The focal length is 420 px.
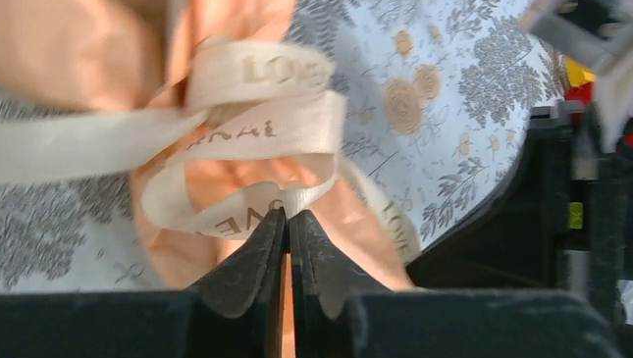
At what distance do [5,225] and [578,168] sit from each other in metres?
0.245

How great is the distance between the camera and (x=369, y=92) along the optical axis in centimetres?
31.9

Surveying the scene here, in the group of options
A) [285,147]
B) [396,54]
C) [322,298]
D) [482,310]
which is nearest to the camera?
[482,310]

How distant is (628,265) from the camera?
0.596 ft

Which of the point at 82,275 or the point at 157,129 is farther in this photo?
the point at 82,275

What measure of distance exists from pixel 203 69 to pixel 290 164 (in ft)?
0.169

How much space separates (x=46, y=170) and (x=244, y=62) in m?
0.088

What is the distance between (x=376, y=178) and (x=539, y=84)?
0.876 ft

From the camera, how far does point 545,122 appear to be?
0.188 meters

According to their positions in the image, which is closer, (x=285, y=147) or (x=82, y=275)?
(x=285, y=147)

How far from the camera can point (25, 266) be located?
0.185 metres

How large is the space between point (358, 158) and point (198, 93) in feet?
0.524

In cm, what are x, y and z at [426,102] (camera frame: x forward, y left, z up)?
(35.4, -9.1, 6.4)

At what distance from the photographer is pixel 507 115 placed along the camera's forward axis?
0.420 meters

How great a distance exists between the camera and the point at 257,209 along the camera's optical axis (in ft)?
0.508

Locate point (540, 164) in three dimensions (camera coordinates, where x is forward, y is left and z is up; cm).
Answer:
(18.7, -9.7, 0.7)

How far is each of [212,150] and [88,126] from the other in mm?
50

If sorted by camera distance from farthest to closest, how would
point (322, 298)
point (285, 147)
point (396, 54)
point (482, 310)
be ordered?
point (396, 54) > point (285, 147) > point (322, 298) > point (482, 310)

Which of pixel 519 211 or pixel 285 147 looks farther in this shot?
pixel 519 211

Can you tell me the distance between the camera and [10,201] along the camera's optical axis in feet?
0.605

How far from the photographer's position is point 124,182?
0.213 m

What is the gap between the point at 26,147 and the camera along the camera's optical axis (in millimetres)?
155

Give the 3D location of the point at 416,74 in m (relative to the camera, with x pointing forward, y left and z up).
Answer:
(0.352, -0.083, 0.087)
